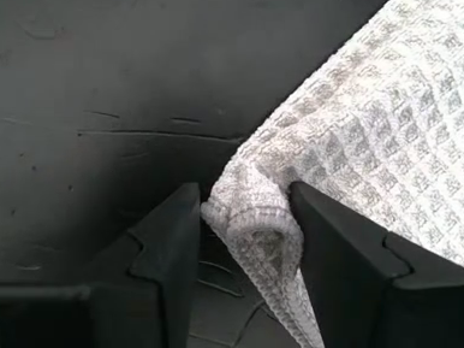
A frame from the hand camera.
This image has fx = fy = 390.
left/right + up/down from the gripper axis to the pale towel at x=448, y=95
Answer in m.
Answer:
Go 0.057 metres to the right and 0.028 metres up.
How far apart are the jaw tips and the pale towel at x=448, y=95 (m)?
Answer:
About 0.064 metres straight-line.
